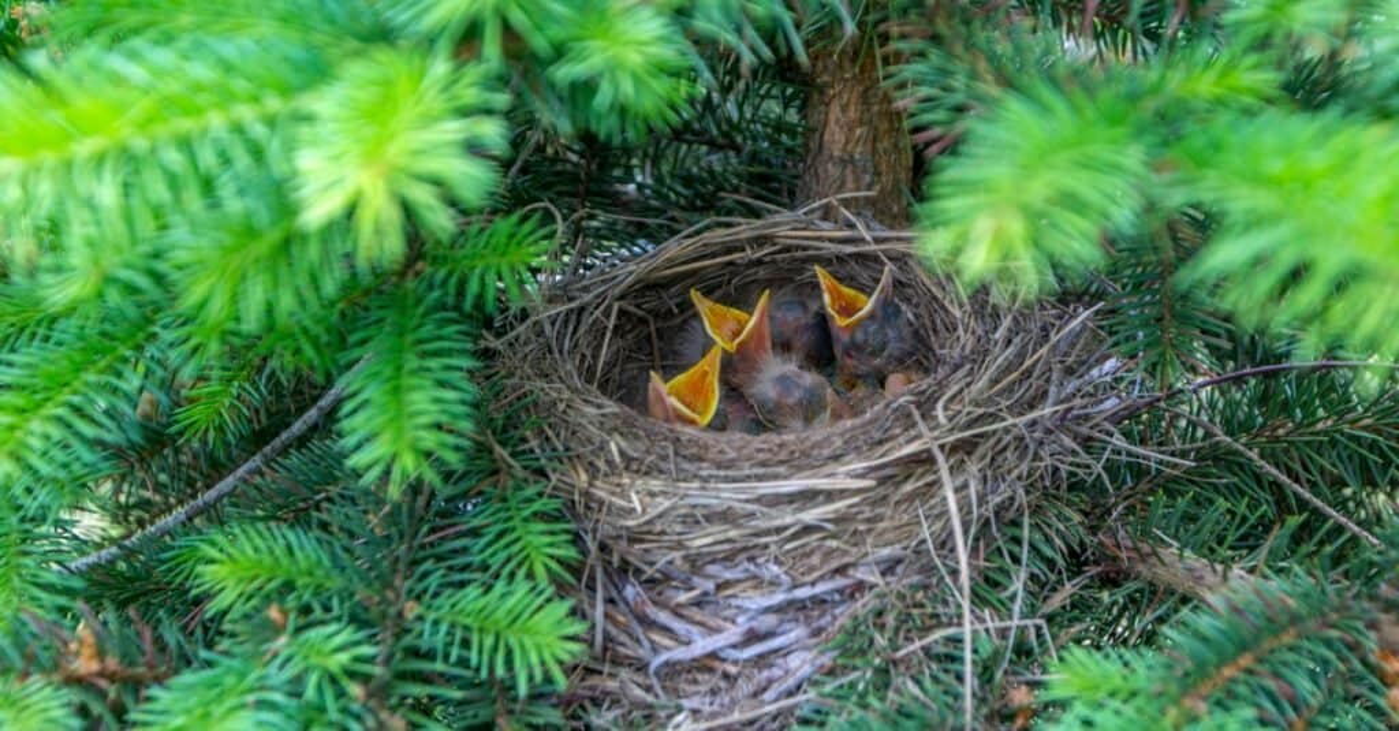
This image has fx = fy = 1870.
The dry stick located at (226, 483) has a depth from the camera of 43 cm.
